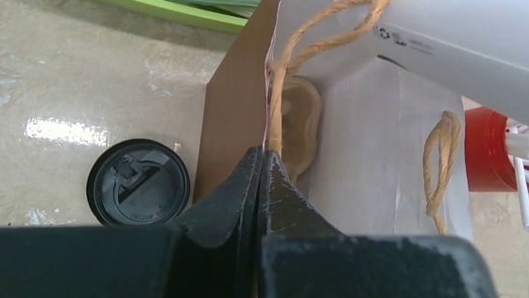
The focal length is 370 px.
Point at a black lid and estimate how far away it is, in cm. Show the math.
Position in the image: (138, 184)
Edges: (87, 182), (189, 182)
Apparent span = 189 - 87 = 102 px
Physical span ≈ 9.5 cm
Depth = focal length * physical span / apparent span = 370 * 9.5 / 102 = 34.5 cm
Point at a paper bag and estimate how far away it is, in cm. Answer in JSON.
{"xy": [363, 182], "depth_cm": 28.9}
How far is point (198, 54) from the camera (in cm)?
44.6
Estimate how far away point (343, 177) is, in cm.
32.1
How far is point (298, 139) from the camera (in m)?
0.376
